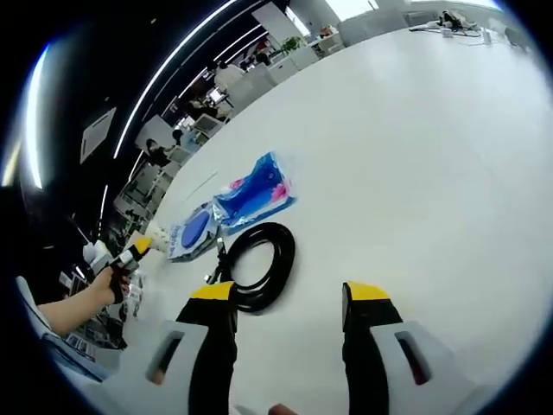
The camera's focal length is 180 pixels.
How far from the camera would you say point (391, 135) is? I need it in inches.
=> 7.3
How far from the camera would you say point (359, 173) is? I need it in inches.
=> 7.4
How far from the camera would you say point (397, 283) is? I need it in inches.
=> 4.2
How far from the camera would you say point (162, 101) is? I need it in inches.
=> 157.3
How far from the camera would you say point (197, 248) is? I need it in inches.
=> 11.5
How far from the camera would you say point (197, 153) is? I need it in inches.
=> 40.8
